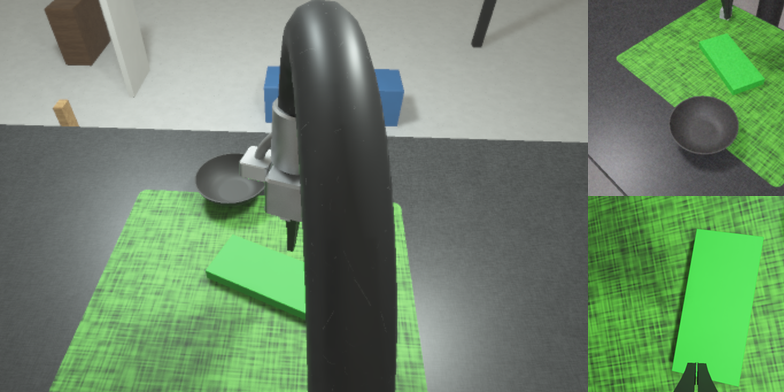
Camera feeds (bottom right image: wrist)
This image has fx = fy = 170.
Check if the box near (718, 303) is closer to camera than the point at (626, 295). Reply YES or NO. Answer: YES
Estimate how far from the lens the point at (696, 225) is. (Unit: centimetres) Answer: about 25.6cm
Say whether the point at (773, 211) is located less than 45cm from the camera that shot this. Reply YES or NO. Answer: YES
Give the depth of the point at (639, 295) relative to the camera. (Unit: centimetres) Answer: about 26.8cm
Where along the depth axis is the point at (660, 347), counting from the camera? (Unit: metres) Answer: about 0.258m
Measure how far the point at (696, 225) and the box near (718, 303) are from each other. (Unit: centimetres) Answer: about 12.5cm
